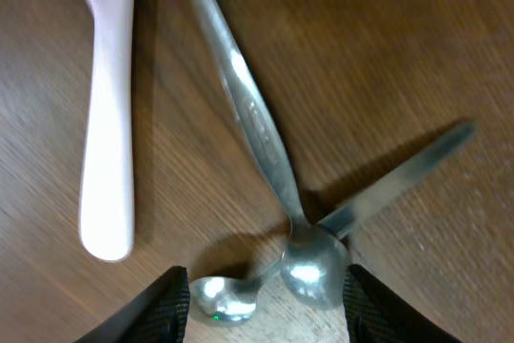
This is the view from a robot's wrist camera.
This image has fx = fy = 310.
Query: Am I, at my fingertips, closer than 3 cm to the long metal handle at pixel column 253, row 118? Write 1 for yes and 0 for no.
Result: 0
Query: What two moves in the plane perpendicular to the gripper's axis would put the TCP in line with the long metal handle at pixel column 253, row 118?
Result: left: 0.4 cm and up: 4.1 cm
